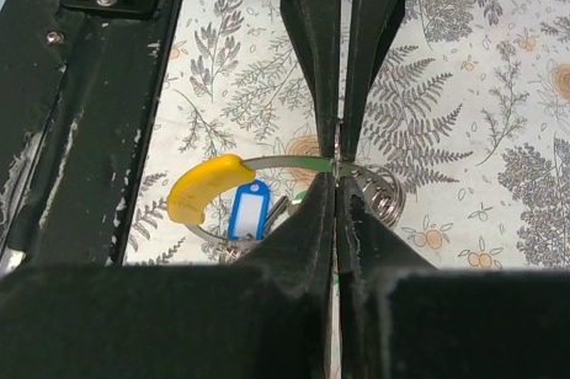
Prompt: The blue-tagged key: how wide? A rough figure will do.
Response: 2cm

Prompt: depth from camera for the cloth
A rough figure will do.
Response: 39cm

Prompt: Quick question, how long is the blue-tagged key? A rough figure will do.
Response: 4cm

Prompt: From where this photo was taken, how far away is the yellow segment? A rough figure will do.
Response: 18cm

